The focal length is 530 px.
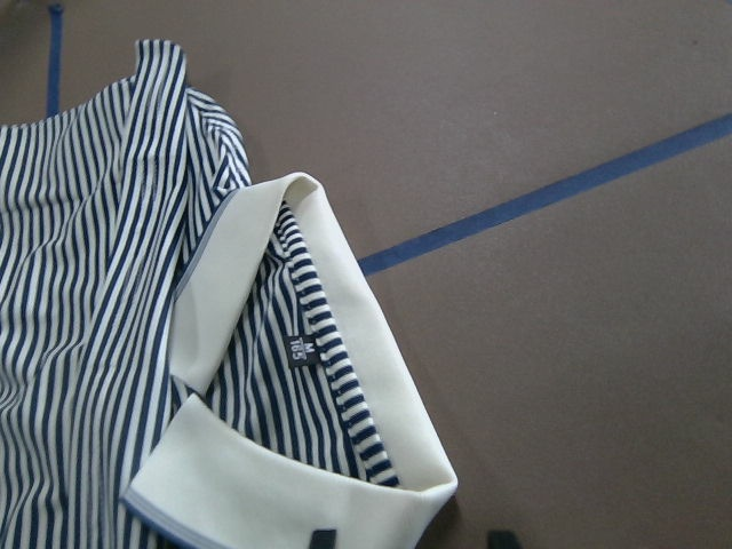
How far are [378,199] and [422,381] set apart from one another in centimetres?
10.0

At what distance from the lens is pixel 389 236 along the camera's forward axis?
263 mm

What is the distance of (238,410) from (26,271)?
6.20 inches

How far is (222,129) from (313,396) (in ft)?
0.537

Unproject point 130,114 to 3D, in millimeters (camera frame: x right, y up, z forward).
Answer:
(-140, 93, 312)

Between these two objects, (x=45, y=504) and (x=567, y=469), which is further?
(x=45, y=504)

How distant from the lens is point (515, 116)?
0.932ft

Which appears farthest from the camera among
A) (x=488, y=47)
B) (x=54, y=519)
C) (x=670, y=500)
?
(x=488, y=47)

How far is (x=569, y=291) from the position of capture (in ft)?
0.758

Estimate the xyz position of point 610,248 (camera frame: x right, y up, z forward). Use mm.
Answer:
(109, 11, 237)

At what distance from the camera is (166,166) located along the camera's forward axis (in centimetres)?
29.2

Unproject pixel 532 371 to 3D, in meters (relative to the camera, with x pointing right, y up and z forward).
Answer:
(0.068, -0.041, 0.218)

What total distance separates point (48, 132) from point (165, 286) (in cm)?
16.2

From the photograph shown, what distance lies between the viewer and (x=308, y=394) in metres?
0.221

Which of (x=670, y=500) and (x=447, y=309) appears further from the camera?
(x=447, y=309)

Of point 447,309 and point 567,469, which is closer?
point 567,469

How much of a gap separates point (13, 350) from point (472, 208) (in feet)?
0.800

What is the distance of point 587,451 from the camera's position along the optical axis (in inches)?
7.90

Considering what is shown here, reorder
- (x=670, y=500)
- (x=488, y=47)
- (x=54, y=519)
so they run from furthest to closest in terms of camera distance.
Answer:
(x=488, y=47), (x=54, y=519), (x=670, y=500)

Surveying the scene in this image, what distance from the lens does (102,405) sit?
9.35 inches

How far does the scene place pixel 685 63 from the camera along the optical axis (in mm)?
278

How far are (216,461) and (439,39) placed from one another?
0.875 feet

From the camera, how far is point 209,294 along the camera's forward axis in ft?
0.821
